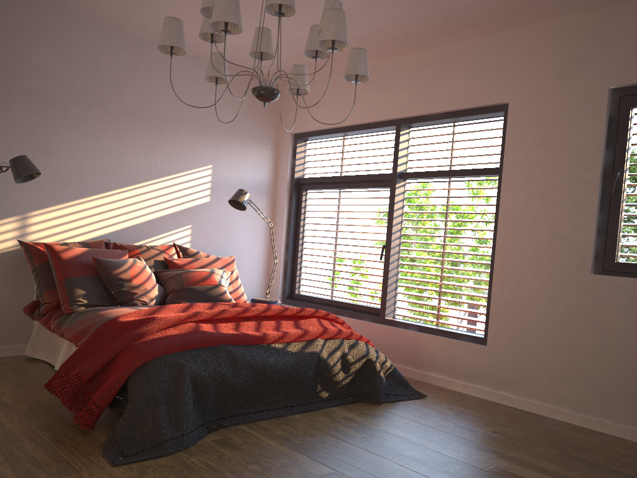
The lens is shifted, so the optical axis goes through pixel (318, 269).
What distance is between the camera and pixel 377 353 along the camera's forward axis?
13.9ft

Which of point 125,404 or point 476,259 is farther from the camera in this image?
point 476,259

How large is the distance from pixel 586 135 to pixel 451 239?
1388 millimetres

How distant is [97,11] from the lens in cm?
458

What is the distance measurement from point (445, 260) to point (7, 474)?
3646mm

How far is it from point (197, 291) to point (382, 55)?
2741 mm

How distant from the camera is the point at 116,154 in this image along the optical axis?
5.08 meters

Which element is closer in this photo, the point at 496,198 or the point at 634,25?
the point at 634,25

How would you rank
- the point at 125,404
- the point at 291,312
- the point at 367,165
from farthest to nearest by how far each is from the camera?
the point at 367,165, the point at 291,312, the point at 125,404

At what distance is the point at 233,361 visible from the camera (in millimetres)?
3340

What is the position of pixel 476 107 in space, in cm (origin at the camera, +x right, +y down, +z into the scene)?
(131, -134, 456)

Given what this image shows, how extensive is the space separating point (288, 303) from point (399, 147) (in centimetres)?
218

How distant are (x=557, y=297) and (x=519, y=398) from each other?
83 centimetres

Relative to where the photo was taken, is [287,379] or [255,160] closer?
[287,379]

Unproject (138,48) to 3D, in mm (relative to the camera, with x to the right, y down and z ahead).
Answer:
(-1677, -2058, 5131)

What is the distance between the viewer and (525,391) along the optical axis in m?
4.15

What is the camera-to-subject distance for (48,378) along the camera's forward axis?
13.2 ft

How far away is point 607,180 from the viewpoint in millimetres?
3816

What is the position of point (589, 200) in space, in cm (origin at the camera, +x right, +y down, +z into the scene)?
(189, -48, 385)

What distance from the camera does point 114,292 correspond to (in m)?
4.32

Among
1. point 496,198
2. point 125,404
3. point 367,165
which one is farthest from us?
point 367,165

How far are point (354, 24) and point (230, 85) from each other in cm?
186

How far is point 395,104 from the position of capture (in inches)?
202
